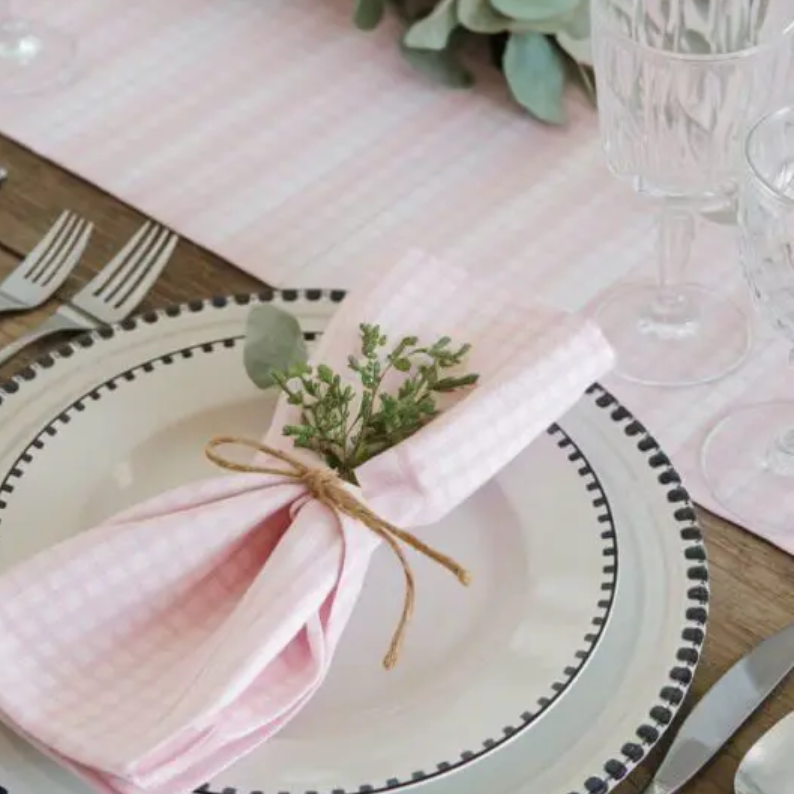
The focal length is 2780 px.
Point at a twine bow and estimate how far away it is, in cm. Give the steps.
Location: (339, 508)
Edge pixels: (222, 434), (466, 584)
Span in pixels = √((466 − 222)² + (584 − 434)²) = 286 px
Actual span ≈ 9.5 cm
Distance from the camera = focal length × actual span / span in pixels = 2780 × 9.5 / 286 = 92.3 cm
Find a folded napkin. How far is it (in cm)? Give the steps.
Location: (246, 563)
Edge pixels: (26, 734), (580, 318)
Span in pixels = √((580 − 26)² + (734 − 318)²) = 693 px
Actual span ≈ 22.4 cm
Distance from the camera = focal length × actual span / span in pixels = 2780 × 22.4 / 693 = 89.9 cm
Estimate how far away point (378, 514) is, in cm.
92.5
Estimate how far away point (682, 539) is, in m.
0.954
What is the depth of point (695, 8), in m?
1.113
